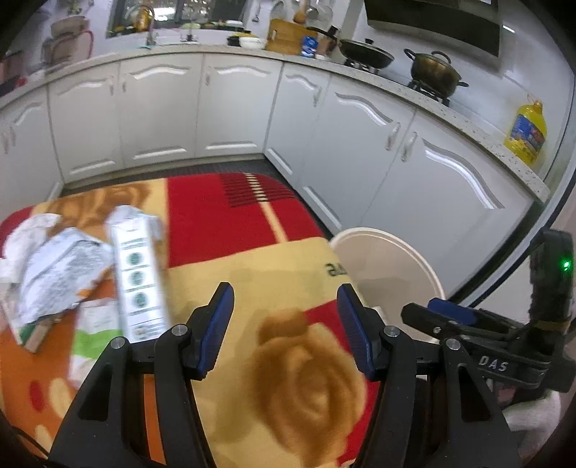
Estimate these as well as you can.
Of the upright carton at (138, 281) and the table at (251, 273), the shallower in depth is the upright carton.
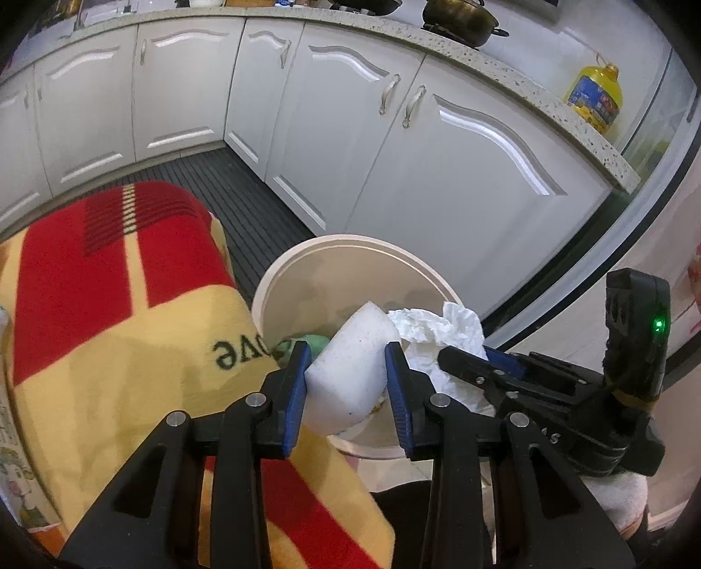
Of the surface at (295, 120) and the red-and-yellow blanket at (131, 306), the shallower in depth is the red-and-yellow blanket at (131, 306).
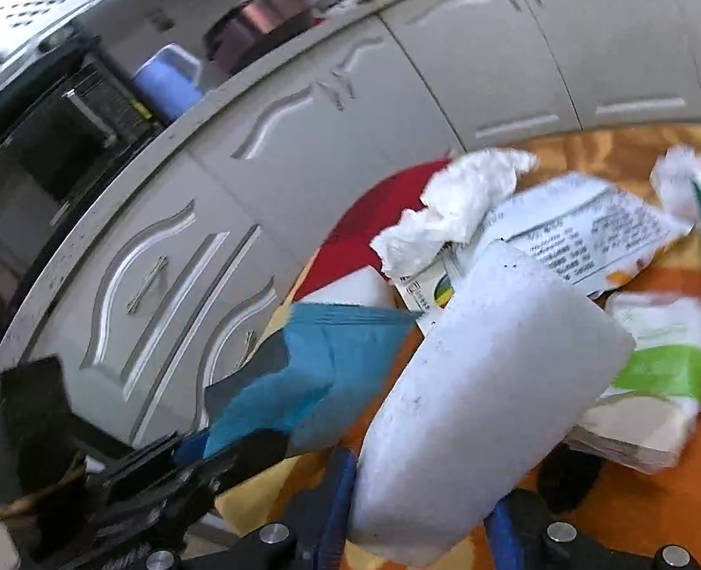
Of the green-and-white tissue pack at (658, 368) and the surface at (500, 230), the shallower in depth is the green-and-white tissue pack at (658, 368).
